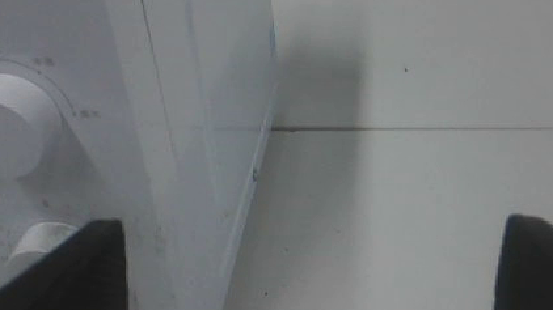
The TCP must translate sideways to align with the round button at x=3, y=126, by 10.7 centimeters left.
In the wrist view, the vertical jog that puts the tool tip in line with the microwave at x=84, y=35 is 0.9 centimeters up.
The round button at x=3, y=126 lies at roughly 23.5 centimeters from the camera.
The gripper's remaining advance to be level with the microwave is 12.4 centimeters.
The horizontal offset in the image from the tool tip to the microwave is 7.7 centimeters left.
